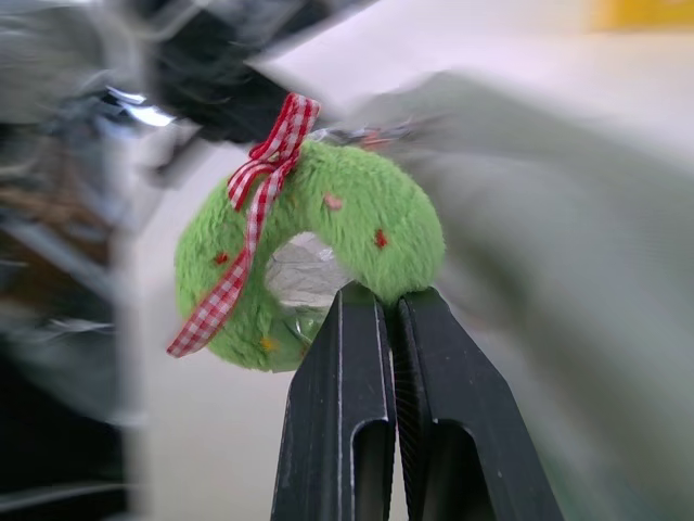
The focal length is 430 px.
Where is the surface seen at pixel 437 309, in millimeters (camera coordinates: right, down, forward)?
(17, 9, 78)

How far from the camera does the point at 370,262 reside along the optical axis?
0.288ft

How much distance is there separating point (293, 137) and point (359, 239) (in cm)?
3.0

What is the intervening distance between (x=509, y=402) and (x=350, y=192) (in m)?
0.05

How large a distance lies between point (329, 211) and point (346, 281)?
0.63 inches

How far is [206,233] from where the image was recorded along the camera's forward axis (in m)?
0.10

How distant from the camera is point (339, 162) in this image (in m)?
0.10

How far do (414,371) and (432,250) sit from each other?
1.20 inches

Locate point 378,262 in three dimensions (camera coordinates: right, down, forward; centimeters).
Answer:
(0.8, 0.0, 8.7)

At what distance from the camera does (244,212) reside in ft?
0.33

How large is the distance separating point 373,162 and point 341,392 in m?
0.05

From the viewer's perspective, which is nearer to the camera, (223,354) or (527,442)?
(527,442)

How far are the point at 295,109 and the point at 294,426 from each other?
0.07 m

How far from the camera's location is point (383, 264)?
8.7cm

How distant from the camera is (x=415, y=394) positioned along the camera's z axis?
0.06 meters

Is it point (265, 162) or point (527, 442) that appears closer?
point (527, 442)

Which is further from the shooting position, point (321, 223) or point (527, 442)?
point (321, 223)

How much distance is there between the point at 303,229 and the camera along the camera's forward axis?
3.92 inches

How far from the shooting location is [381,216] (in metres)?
0.09

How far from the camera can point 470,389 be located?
0.204ft

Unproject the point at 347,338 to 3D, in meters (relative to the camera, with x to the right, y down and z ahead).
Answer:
(0.001, 0.013, 0.070)
